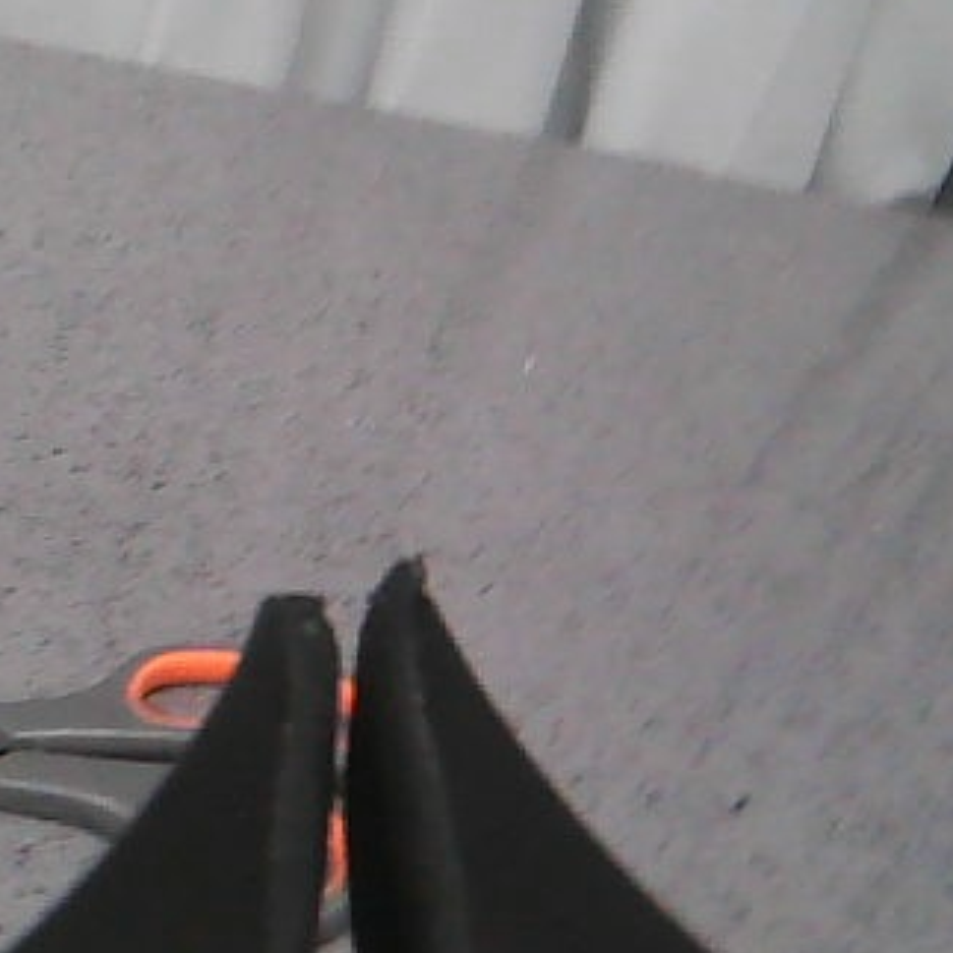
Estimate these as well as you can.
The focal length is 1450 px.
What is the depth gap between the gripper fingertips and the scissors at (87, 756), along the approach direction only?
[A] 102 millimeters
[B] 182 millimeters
B
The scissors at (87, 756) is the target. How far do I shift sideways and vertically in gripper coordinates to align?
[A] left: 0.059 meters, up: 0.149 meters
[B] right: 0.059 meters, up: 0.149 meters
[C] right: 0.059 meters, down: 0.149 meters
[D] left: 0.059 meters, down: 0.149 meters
D
